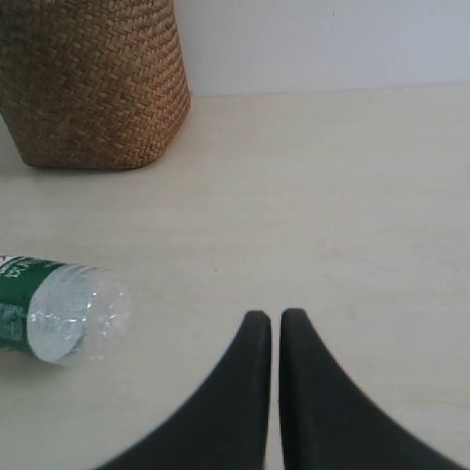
(1) Relative to the wicker basket at 84,75, is the white-and-green label farther from or closer to the camera?
Solution: closer
(2) In this wrist-camera image, is the bottle farther from the camera than the wicker basket at 84,75 or closer to it?
Solution: closer
(3) Is the wicker basket at 84,75 positioned to the left of the end effector?
Solution: yes
(4) Vertically in the frame, which direction is the wicker basket at 84,75 from the white-and-green label: down or up?
Solution: up
(5) Holding the bottle in place, does the gripper have to shift left to align with it horizontally?
Solution: yes
(6) Which lateral direction increases the gripper's distance from the white-and-green label?
Solution: right
